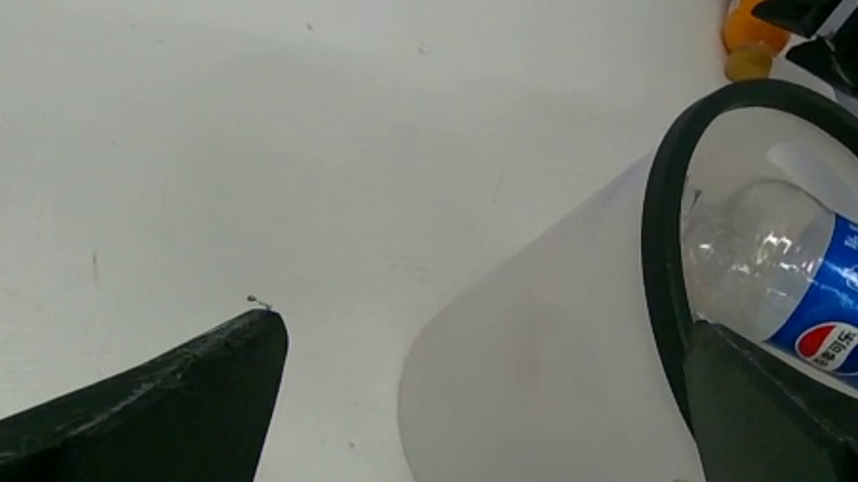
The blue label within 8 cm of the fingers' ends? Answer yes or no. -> no
